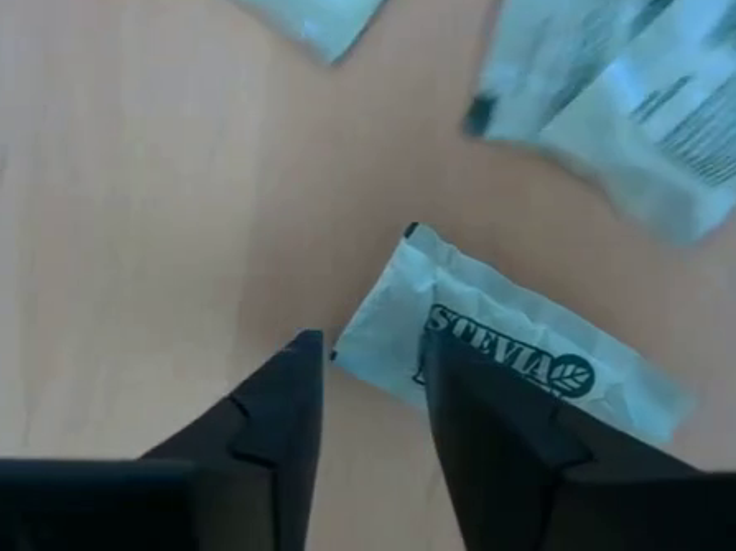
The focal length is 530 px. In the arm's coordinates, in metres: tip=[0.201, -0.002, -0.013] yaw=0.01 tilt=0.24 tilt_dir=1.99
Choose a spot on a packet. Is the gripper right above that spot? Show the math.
Packet: pixel (438, 293)
Spot straight below the gripper: (358, 353)
Error right in the picture: about 0.015 m
Error up in the picture: about 0.014 m
Picture right, in the arm's axes = (cos(yaw), sin(yaw)) = (cos(0.01), sin(0.01)) = (1.000, 0.010)
Picture up, in the arm's axes = (-sin(yaw), cos(yaw)) = (-0.010, 1.000)
Move = error right * picture right + error up * picture up = 0.015 * (1.000, 0.010) + 0.014 * (-0.010, 1.000) = (0.015, 0.014) m
Target = tip + move = (0.201, -0.002) + (0.015, 0.014) = (0.216, 0.012) m
Distance to move = sqrt(0.015^2 + 0.014^2) = 0.021 m
Lined up (within 0.02 m)? 0.021 >= 0.02, so no
